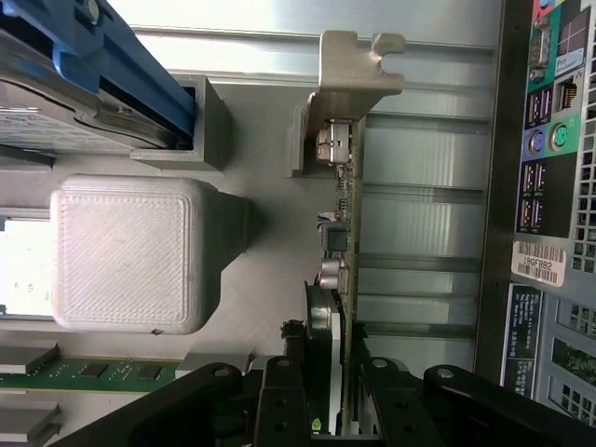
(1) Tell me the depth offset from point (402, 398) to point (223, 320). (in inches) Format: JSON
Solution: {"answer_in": 4.8}
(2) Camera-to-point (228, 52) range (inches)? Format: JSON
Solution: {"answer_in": 8.0}
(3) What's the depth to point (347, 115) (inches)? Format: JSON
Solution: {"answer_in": 4.3}
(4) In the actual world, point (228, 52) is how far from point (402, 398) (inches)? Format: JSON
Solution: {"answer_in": 7.6}
